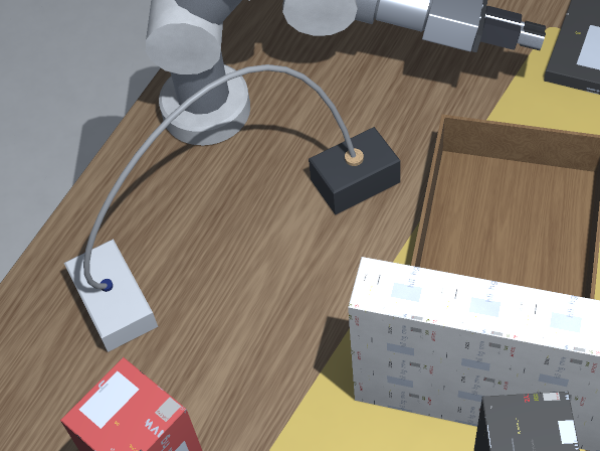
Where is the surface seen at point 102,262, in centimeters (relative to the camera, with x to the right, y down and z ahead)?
(-21.8, 4.0, 119.6)

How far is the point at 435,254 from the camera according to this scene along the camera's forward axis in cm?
120.7

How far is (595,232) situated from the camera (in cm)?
115.0

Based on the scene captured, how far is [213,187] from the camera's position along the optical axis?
1.285 meters

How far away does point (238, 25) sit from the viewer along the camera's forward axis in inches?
56.11

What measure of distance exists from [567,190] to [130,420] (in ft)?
1.933

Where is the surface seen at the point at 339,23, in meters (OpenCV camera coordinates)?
(0.045, -0.229, 1.237)

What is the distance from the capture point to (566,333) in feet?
3.044

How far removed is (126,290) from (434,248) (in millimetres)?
342

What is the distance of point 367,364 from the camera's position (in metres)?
1.044

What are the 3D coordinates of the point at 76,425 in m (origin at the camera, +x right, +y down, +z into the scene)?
(-0.187, 0.167, 0.911)

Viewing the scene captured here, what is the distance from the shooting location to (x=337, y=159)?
1.236 m

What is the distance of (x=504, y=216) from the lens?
1227mm

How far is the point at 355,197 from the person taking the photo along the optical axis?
4.075 ft
